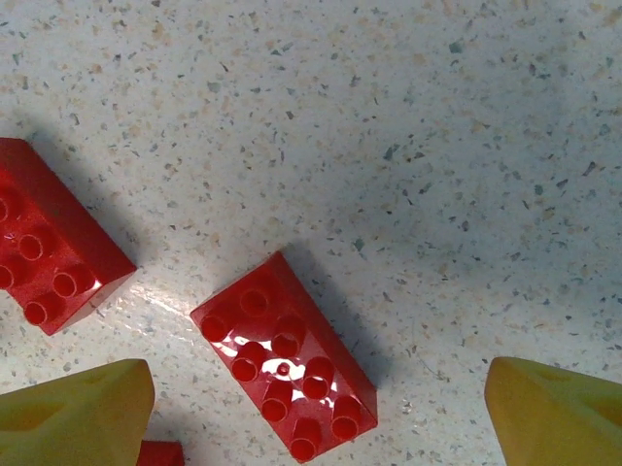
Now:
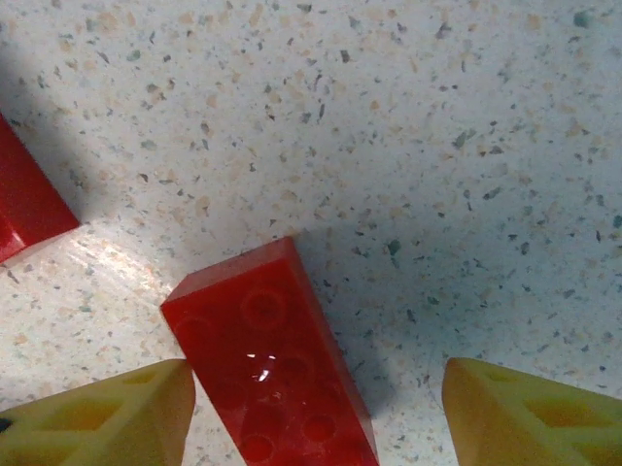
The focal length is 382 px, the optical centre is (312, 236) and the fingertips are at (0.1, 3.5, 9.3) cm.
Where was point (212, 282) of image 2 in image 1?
[222, 290]
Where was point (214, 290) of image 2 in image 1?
[221, 295]
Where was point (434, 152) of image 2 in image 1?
[371, 167]
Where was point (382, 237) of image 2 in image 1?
[348, 238]
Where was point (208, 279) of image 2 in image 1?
[221, 289]
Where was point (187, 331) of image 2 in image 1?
[207, 326]
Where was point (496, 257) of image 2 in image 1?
[443, 237]
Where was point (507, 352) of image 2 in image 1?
[478, 316]
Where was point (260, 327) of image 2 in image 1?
[256, 316]
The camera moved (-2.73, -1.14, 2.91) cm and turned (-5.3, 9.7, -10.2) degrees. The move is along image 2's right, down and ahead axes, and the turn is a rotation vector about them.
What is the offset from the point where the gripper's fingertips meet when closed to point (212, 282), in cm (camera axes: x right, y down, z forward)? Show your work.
Match in image 1: (222, 290)
Lens distortion: small
Corrected for the turn = (222, 290) rotated by (5.3, -9.7, 10.2) degrees = (146, 233)
Parallax in x = 146 - 212 = -66 px
Pixels from centre = 146 - 312 = -166 px
Depth = (focal length * move right - pixels from centre * move ahead) / parallax = (382 * (-2.73) - (-166) * 2.91) / (-66) = (-1042.86 - (-483.06)) / (-66) = -559.8 / (-66) = 8.5 cm
Right of the camera = (x - centre x) * depth / focal length = (212 - 312) * 8.5 / 382 = -2.2 cm
Down from the camera = (y - centre y) * depth / focal length = (282 - 236) * 8.5 / 382 = 1.0 cm
Offset = (right, down, depth) - fingertips = (-2.2, 1.0, 8.5) - (0.1, 3.5, 9.3) = (-2.3, -2.5, -0.8) cm
Between the fingers? no
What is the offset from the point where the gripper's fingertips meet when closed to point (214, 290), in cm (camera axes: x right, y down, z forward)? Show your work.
Match in image 1: (221, 295)
Lens distortion: small
Corrected for the turn = (221, 295) rotated by (5.3, -9.7, 10.2) degrees = (144, 238)
Parallax in x = 144 - 214 = -70 px
Pixels from centre = 144 - 312 = -168 px
Depth = (focal length * move right - pixels from centre * move ahead) / parallax = (382 * (-2.73) - (-168) * 2.91) / (-70) = (-1042.86 - (-488.88)) / (-70) = -553.98 / (-70) = 7.9 cm
Right of the camera = (x - centre x) * depth / focal length = (214 - 312) * 7.9 / 382 = -2.0 cm
Down from the camera = (y - centre y) * depth / focal length = (290 - 236) * 7.9 / 382 = 1.1 cm
Offset = (right, down, depth) - fingertips = (-2.0, 1.1, 7.9) - (0.1, 3.5, 9.3) = (-2.1, -2.4, -1.4) cm
Between the fingers? no
